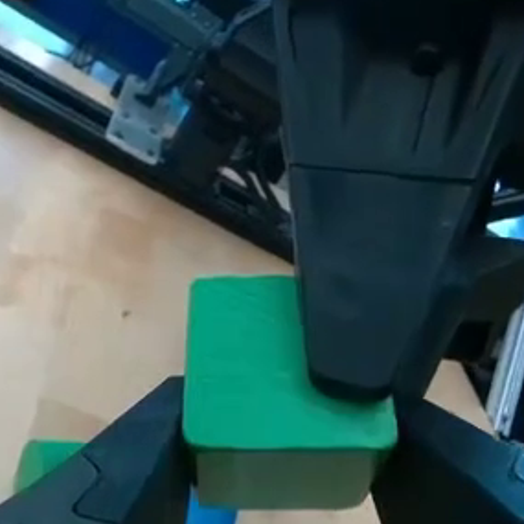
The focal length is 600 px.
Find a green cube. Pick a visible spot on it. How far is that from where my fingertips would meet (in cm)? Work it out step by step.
Where the fingertips would meet: pixel (273, 413), depth ≈ 11.0 cm
Green cube: pixel (289, 444), depth ≈ 8.2 cm
Ahead = object depth - fingertip depth = 8.2 - 11.0 = -2.8 cm
Right of the fingertips ≈ 0.0 cm
Down from the fingertips ≈ -0.1 cm
Straight-line distance = √(ahead² + right² + down²) = √((-2.8)² + 0.0² + (-0.1)²) = 2.8 cm
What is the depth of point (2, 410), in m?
0.280
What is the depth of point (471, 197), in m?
0.091
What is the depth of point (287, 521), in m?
0.331
